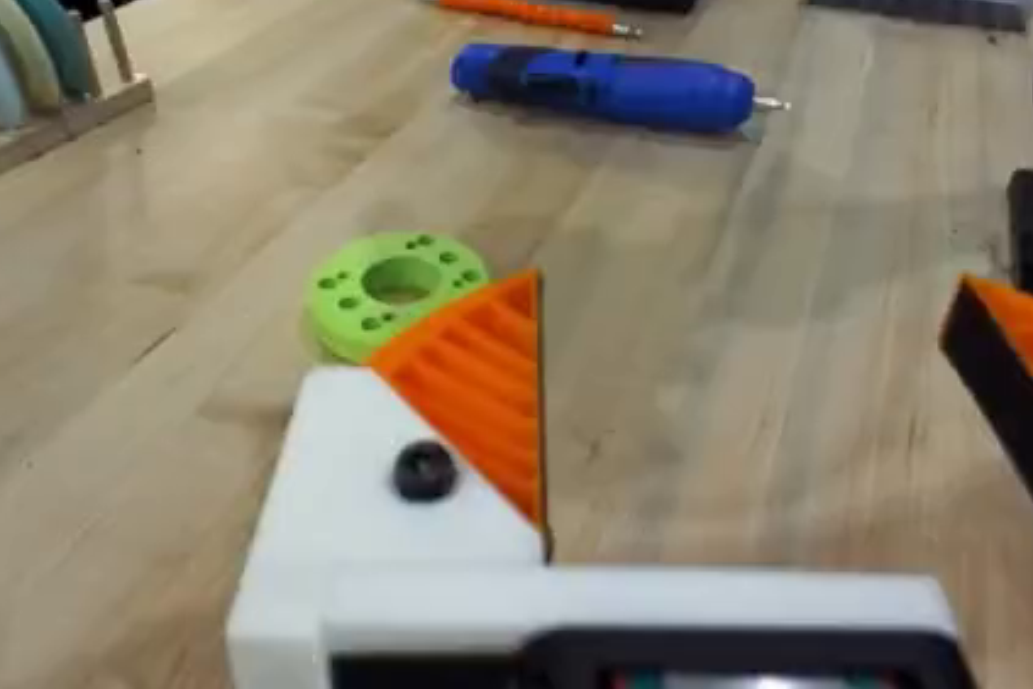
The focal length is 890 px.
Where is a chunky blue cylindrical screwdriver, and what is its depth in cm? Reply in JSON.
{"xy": [670, 94], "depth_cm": 57.8}
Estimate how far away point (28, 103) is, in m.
0.54
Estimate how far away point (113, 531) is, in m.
0.34
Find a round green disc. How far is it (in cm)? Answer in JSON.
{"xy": [396, 274], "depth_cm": 45.1}
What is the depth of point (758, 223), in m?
0.52
